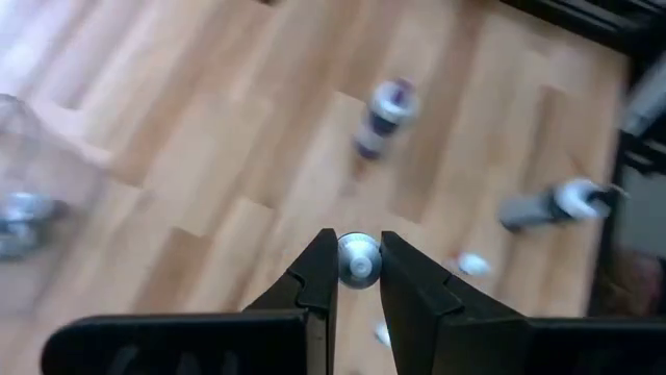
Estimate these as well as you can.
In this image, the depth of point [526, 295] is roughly 0.33 m.
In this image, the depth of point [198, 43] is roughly 0.36 m.
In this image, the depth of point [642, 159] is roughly 0.38 m.
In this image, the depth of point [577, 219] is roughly 0.27 m.
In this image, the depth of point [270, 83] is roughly 0.36 m.
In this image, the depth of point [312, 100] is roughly 0.36 m.
